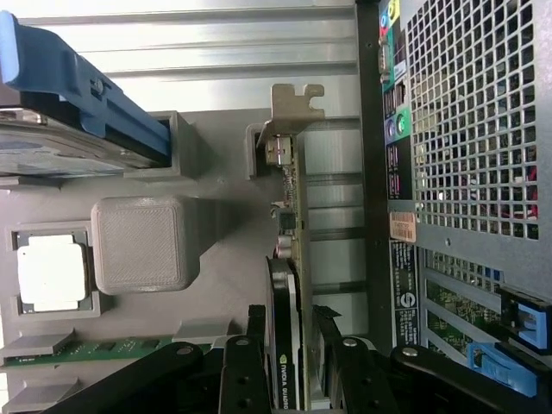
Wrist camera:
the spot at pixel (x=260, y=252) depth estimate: 24 cm.
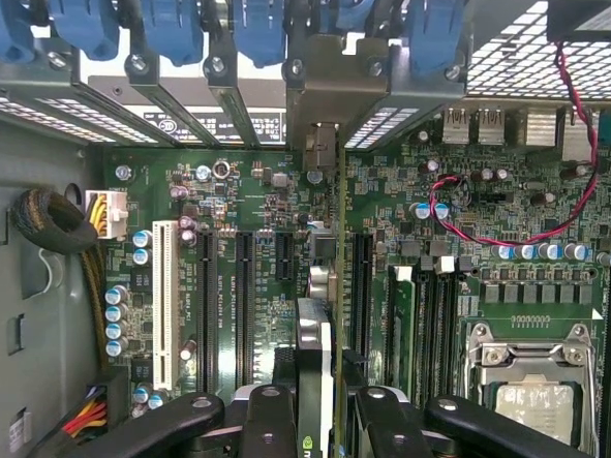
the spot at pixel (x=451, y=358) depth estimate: 22 cm.
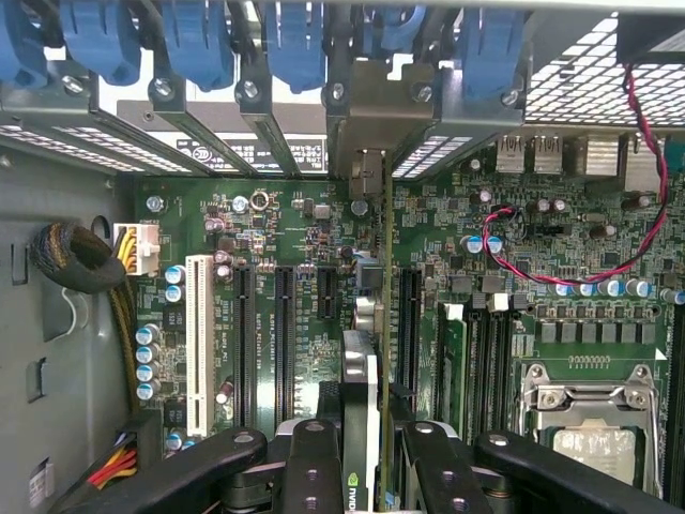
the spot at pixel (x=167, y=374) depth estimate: 21 cm.
